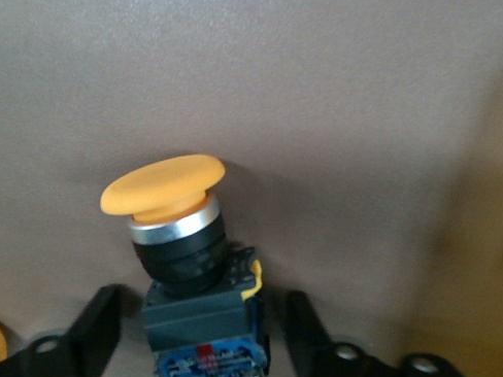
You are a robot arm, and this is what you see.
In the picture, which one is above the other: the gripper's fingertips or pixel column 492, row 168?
pixel column 492, row 168
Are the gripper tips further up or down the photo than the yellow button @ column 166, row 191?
down
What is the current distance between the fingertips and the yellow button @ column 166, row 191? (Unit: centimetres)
7.2
